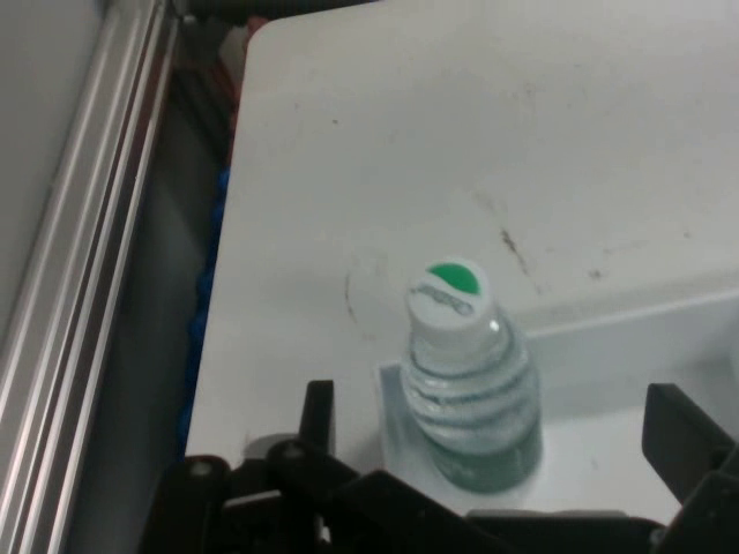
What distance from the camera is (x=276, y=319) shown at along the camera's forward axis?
49.4 centimetres

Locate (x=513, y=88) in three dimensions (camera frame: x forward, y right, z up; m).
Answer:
(0.559, 0.114, 0.150)

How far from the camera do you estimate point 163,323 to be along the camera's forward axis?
751 millimetres

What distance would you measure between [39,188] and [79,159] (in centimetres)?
4.7

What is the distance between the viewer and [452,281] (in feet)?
0.837

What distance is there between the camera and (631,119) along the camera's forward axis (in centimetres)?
51.6

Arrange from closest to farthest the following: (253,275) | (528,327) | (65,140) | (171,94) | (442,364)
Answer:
(442,364)
(528,327)
(253,275)
(65,140)
(171,94)

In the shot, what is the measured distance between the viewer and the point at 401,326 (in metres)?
0.469

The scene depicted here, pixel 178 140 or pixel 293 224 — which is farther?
pixel 178 140

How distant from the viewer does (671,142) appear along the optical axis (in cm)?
49.7

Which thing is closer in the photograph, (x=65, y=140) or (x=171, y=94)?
(x=65, y=140)

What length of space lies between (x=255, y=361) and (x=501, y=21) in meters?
0.359

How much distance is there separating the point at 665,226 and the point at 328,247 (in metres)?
0.232

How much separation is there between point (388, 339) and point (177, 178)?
1.497ft

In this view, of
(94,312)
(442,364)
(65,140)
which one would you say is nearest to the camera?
(442,364)

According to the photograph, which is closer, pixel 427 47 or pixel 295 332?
pixel 295 332

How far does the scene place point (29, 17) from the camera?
0.651 m

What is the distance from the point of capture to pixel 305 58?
0.636 m

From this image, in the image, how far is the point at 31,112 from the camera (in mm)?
639

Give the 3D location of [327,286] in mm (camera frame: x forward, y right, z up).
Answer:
(499, -31, -8)

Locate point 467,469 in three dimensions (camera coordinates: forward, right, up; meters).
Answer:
(0.322, 0.044, -0.089)

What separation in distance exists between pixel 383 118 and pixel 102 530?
0.415 meters

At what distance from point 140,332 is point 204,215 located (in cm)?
22.3
